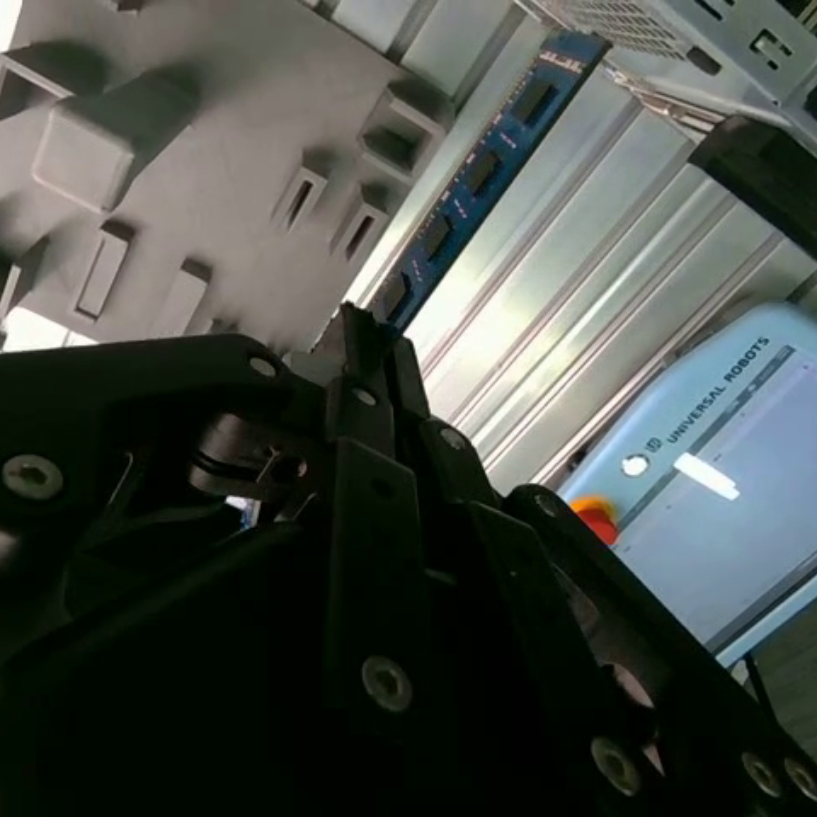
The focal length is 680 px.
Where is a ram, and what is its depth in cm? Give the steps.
Position in the image: (475, 171)
Opposite edges: (386, 319), (582, 34)
Span in pixels = √((582 − 386)² + (319 − 34)²) = 346 px
True span ≈ 7.3 cm
Depth = focal length × true span / span in pixels = 680 × 7.3 / 346 = 14.3 cm
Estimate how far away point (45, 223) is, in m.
0.369
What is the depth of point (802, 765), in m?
0.087
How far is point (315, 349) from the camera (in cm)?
15.8
